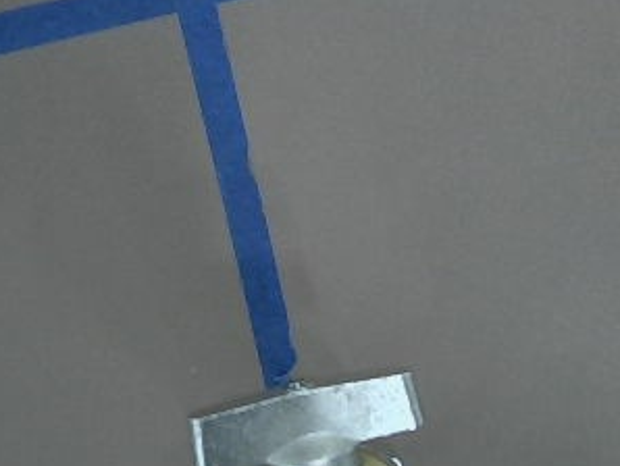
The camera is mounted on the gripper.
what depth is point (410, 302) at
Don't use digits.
Twenty-five centimetres.
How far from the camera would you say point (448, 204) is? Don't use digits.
Twenty-five centimetres.
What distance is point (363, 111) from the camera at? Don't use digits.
Twenty-four centimetres.
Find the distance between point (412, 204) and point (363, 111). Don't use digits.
Three centimetres.
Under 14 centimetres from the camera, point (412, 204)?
No.
